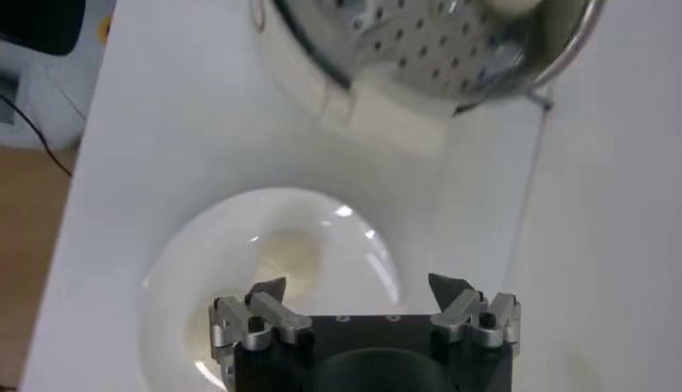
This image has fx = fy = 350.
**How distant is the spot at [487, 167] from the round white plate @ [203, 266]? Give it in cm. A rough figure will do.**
42 cm.

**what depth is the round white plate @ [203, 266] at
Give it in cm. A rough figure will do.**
40 cm.

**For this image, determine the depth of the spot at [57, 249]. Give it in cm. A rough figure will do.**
36 cm.

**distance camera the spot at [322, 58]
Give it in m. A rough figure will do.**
0.29 m.

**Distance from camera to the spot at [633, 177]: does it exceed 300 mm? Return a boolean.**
True

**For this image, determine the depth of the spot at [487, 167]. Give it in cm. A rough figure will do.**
53 cm.

